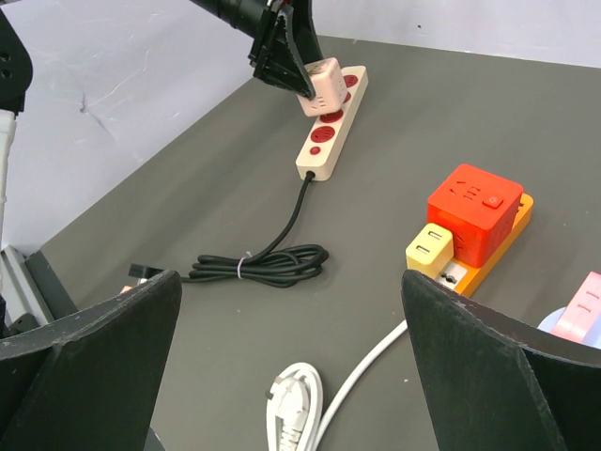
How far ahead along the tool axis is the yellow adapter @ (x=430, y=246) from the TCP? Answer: Something like 0.111 m.
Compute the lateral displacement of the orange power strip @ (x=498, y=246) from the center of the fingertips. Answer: From here, 0.187 m right.
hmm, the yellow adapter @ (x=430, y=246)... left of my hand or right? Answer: I'm going with right.
